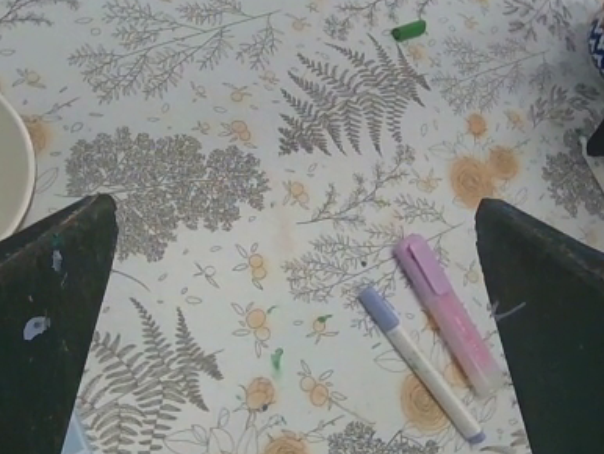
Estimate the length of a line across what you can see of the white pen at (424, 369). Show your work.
Real span ≈ 12.3 cm
Opposite edges: (364, 290), (480, 442)
Span in pixels = √((480 - 364)² + (442 - 290)²) = 191 px
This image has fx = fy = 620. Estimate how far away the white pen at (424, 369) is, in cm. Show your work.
Distance = focal length × real span / span in pixels = 620 × 12.3 / 191 = 39.9 cm
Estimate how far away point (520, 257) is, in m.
0.121
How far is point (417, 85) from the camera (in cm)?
51.4
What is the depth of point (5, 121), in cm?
30.1
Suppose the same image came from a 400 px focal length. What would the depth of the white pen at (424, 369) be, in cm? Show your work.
Distance = focal length × real span / span in pixels = 400 × 12.3 / 191 = 25.8 cm
